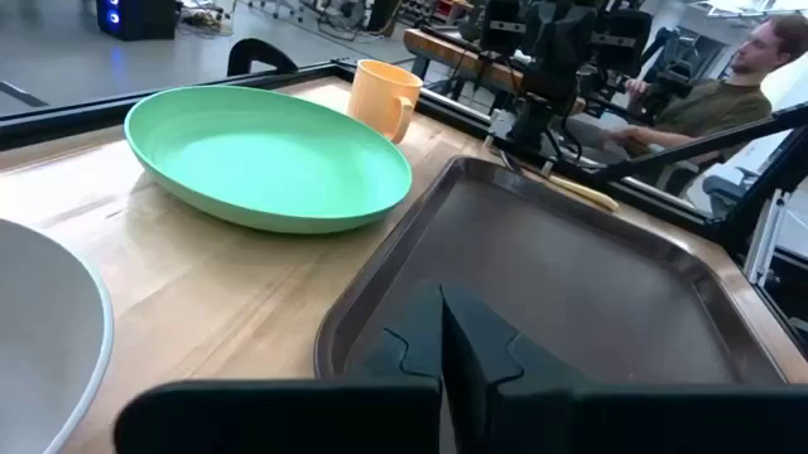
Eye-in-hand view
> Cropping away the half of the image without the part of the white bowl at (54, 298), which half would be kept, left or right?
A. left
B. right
A
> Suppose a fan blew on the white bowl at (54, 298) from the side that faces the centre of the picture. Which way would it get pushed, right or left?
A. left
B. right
A
